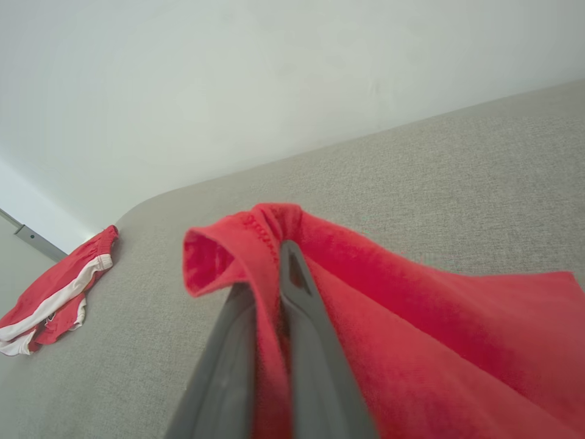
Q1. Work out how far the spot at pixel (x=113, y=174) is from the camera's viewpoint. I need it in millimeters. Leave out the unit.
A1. 821

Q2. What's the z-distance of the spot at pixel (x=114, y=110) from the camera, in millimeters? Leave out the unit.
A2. 665

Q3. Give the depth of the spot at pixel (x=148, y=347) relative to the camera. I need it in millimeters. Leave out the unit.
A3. 285

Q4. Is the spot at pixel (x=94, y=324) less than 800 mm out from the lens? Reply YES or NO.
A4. YES

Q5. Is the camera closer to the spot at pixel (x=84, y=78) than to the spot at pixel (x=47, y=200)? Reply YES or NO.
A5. YES

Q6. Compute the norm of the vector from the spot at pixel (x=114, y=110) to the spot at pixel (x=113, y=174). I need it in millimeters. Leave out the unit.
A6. 223

